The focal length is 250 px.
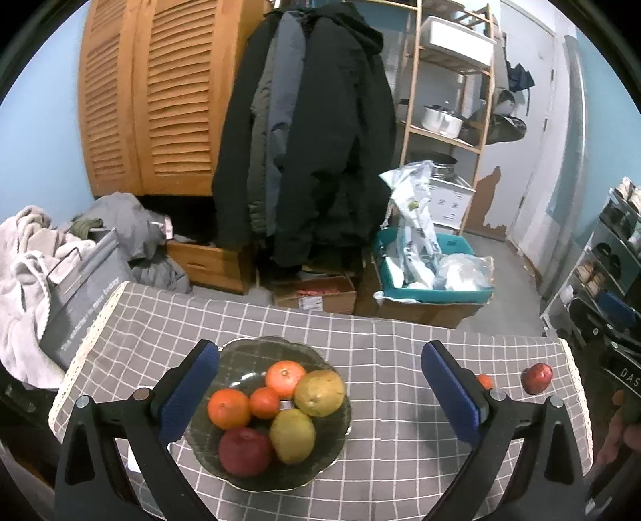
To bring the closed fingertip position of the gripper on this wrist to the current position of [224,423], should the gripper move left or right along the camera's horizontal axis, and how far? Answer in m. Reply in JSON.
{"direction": "left", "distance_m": 0.128}

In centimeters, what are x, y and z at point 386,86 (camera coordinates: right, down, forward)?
(24.5, -66.7, 68.4)

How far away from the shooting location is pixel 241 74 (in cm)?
45.0

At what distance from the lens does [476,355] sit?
1.345ft

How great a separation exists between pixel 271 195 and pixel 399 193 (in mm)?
309

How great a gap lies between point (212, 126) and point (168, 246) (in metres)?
0.51

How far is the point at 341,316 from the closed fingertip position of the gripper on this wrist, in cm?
33.5

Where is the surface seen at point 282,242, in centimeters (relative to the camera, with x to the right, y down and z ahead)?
(-9.2, -7.0, 61.2)

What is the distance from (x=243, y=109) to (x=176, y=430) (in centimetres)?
62.9

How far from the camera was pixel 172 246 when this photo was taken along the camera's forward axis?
2.752 feet

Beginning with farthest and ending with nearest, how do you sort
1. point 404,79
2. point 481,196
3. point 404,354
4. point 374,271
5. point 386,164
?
point 481,196, point 404,79, point 374,271, point 386,164, point 404,354

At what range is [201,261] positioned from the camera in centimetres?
86.3

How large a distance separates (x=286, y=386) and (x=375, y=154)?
55.1 centimetres

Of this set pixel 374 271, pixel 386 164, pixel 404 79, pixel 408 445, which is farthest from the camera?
pixel 404 79

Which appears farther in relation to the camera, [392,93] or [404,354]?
[392,93]

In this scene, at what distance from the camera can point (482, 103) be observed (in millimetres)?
687

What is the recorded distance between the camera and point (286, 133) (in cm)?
49.5

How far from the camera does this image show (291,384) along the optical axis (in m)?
0.32

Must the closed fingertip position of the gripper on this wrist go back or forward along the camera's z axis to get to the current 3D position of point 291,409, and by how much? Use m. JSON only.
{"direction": "forward", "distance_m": 0.156}

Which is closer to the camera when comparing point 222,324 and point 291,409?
point 291,409

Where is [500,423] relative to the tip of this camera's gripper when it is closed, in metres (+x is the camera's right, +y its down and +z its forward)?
(0.054, 0.011, -0.083)

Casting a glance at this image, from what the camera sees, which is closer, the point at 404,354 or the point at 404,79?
the point at 404,354

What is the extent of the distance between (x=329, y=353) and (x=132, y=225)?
2.278 ft

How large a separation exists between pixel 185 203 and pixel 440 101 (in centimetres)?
117.8

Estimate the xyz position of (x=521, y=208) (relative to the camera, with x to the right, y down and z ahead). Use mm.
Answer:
(1610, -496, 1410)

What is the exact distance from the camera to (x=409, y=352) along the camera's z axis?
16.13 inches

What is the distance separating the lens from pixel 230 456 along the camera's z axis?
0.703 ft
